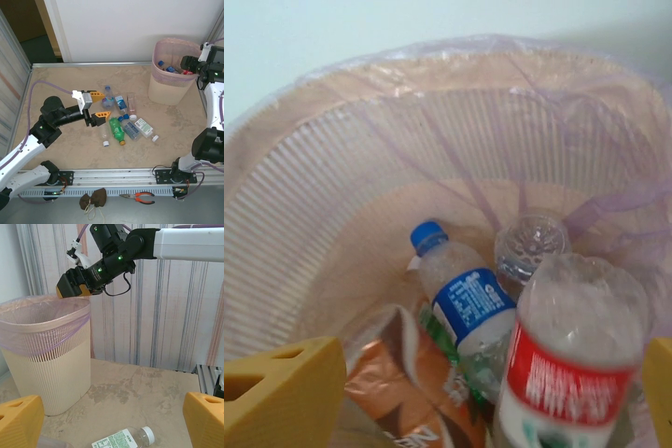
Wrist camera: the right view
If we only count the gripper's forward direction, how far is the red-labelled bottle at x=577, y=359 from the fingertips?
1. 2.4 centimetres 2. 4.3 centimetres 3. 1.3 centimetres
2

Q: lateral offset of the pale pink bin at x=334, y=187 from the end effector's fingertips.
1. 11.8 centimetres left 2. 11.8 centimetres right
1

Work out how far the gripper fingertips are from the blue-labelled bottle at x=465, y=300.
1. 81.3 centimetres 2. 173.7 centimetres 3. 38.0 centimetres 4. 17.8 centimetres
4

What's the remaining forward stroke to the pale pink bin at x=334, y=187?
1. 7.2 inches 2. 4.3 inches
1

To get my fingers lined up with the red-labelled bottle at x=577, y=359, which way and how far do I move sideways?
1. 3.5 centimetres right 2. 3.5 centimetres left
1

